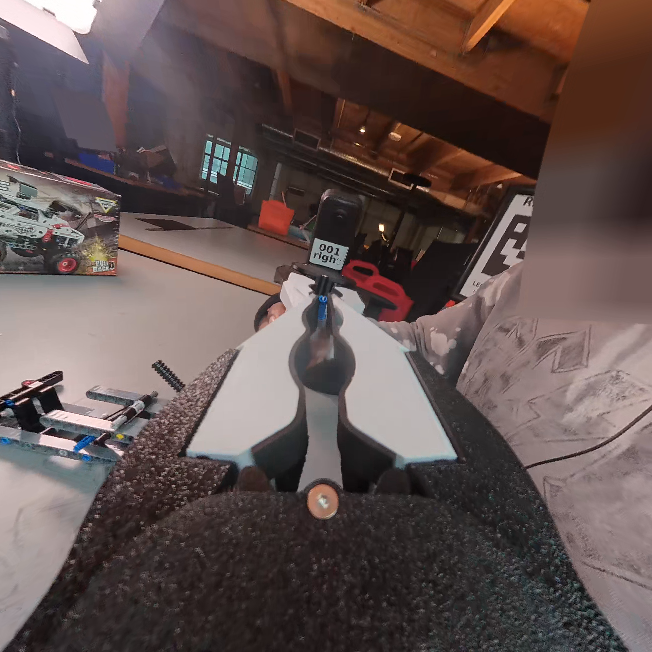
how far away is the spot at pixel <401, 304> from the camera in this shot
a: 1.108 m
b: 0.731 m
a
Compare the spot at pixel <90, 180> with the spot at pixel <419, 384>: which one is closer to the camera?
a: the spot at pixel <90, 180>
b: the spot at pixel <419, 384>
b
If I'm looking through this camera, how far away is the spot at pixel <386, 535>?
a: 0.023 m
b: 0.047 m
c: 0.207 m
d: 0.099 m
b
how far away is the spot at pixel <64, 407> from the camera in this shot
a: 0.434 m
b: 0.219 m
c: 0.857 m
b
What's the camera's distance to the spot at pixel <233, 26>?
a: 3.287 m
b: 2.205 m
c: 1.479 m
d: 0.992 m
a
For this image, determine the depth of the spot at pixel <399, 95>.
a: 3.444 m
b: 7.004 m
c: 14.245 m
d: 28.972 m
a
